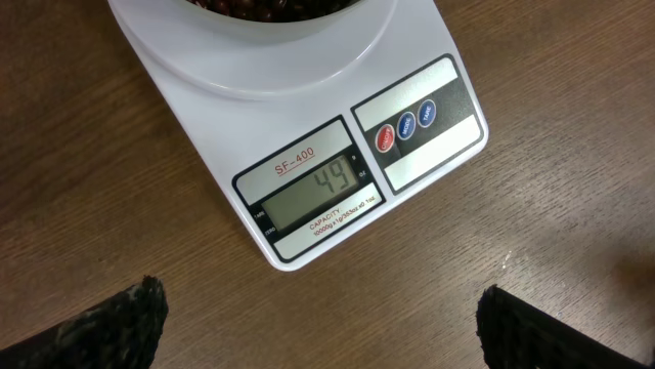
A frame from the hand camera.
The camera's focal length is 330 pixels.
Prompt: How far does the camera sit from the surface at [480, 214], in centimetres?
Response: Roughly 21.9 centimetres

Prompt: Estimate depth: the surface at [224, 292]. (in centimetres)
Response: Roughly 19.0 centimetres

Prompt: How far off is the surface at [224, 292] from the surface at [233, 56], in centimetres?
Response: Roughly 12.7 centimetres

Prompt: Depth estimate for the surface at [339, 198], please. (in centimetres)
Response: Roughly 18.4 centimetres

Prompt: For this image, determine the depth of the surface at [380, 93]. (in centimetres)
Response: Roughly 18.1 centimetres

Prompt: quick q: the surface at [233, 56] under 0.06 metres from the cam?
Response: Nope

